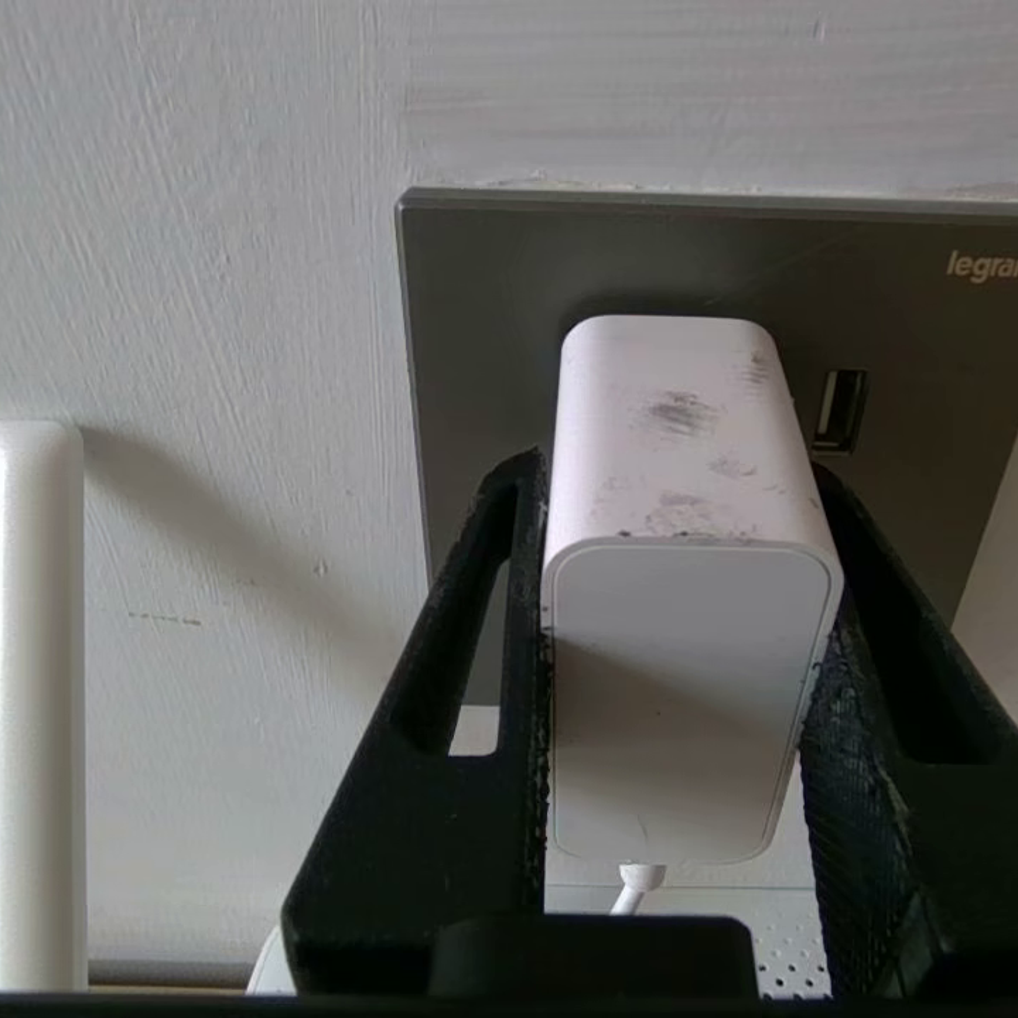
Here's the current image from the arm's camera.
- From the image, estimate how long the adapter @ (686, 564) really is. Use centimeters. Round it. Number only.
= 7
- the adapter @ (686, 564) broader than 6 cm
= no
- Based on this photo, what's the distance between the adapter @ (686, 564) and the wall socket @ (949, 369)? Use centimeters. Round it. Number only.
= 6
